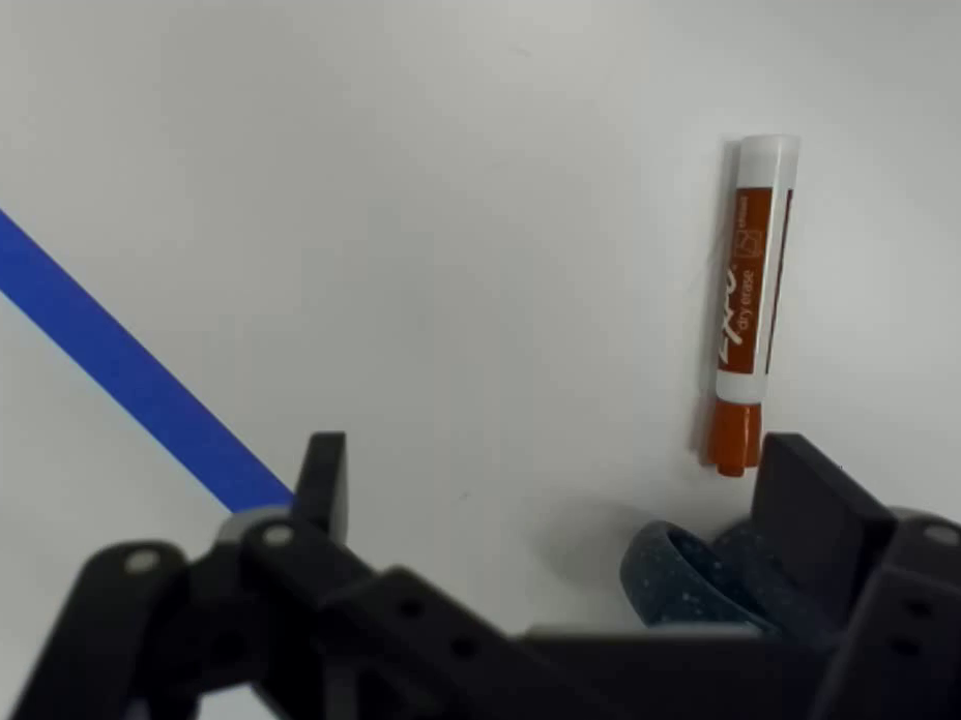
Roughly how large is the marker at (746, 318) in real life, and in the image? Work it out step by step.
Actual size ≈ 12.4 cm
Opposite edges: (727, 475), (770, 136)
Apparent size = √((770 − 727)² + (475 − 136)²) = 342 px
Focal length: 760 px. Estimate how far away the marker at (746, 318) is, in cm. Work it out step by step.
Distance = focal length × actual size / apparent size = 760 × 12.4 / 342 = 27.6 cm
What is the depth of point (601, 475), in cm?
29.3
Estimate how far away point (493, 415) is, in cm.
29.1
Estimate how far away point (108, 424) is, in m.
0.300
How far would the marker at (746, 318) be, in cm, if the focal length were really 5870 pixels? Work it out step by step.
Distance = focal length × actual size / apparent size = 5870 × 12.4 / 342 = 212.8 cm
